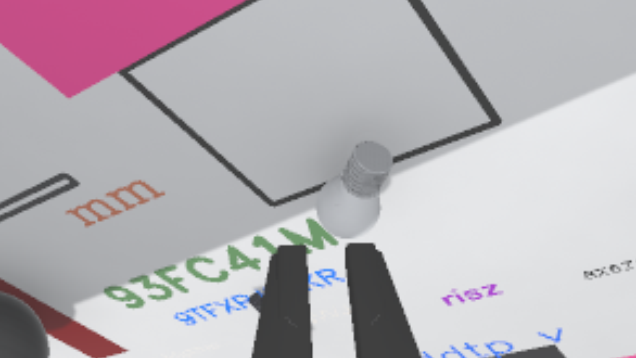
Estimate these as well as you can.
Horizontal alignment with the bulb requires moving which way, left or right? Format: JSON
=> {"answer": "right"}
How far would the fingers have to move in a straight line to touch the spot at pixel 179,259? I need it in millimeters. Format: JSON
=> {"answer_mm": 141}
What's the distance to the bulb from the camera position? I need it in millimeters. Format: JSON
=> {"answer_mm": 223}
